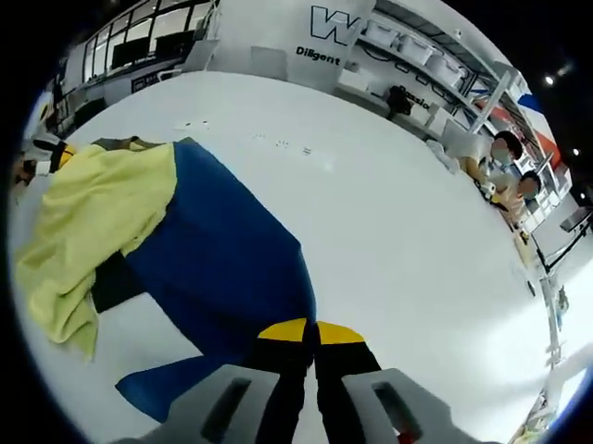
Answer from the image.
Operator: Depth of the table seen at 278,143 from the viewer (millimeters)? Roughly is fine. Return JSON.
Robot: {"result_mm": 292}
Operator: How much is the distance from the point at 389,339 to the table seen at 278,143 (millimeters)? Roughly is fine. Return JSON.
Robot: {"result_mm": 309}
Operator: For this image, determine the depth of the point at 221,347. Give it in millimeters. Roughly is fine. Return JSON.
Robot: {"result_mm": 109}
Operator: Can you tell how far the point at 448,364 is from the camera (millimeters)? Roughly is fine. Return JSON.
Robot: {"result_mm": 146}
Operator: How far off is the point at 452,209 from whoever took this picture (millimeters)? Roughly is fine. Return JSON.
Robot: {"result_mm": 374}
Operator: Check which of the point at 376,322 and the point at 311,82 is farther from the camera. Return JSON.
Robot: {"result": "point at 311,82"}
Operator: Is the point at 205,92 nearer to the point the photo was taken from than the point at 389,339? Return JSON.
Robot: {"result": false}
